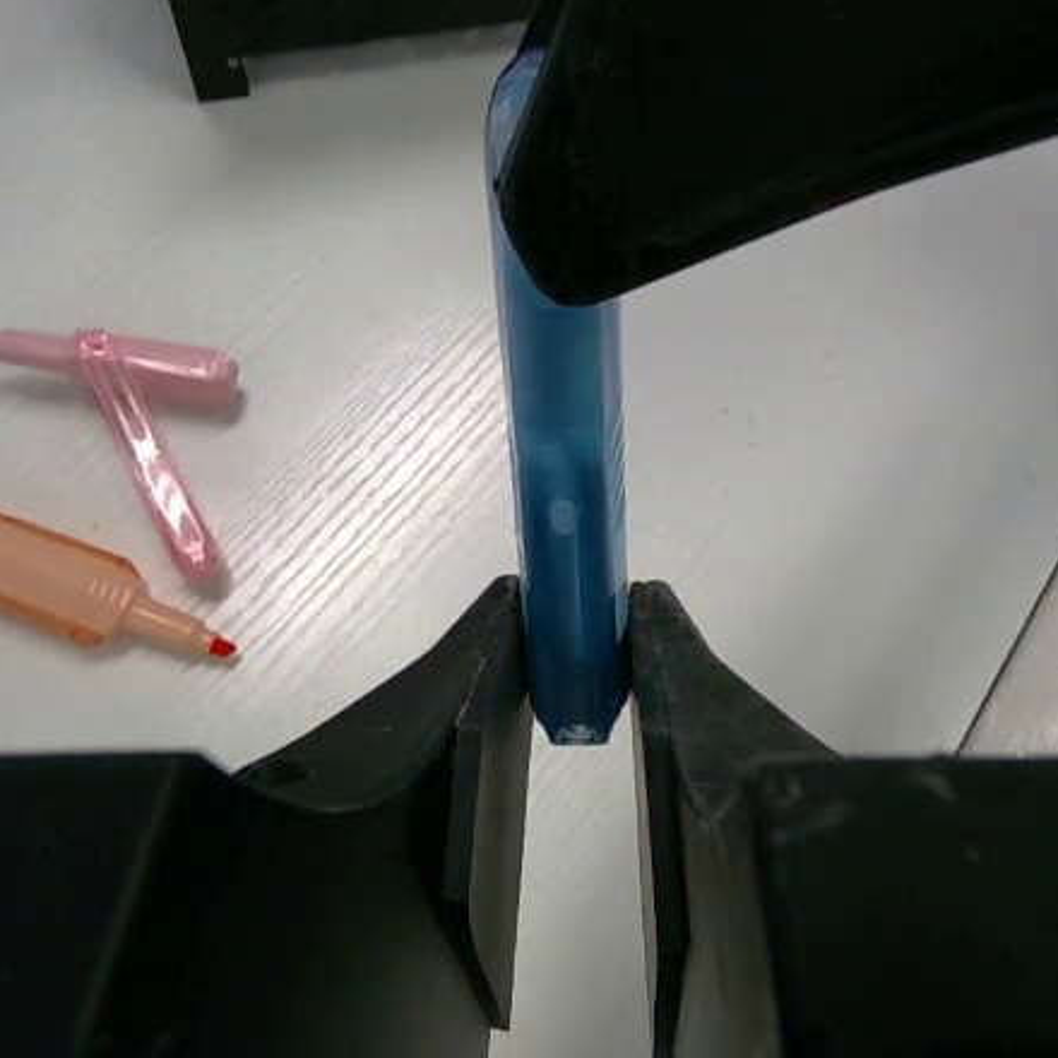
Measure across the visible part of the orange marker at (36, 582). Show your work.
Physical size ≈ 2.5 cm
Opposite edges: (24, 617), (55, 534)
Size in pixels = √((55 − 24)² + (617 − 534)²) = 89 px
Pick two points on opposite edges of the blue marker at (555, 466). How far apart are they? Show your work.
Physical size ≈ 1.4 cm
Opposite edges: (514, 470), (624, 462)
Size in pixels = √((624 − 514)² + (470 − 462)²) = 110 px
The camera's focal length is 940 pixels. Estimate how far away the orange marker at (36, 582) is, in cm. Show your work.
Distance from the camera = focal length × physical size / size in pixels = 940 × 2.5 / 89 = 26.4 cm
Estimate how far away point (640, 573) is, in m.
0.311
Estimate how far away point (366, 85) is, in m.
0.369
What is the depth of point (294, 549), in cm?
29.3
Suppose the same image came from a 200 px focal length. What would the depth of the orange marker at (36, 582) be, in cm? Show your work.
Distance from the camera = focal length × physical size / size in pixels = 200 × 2.5 / 89 = 5.6 cm
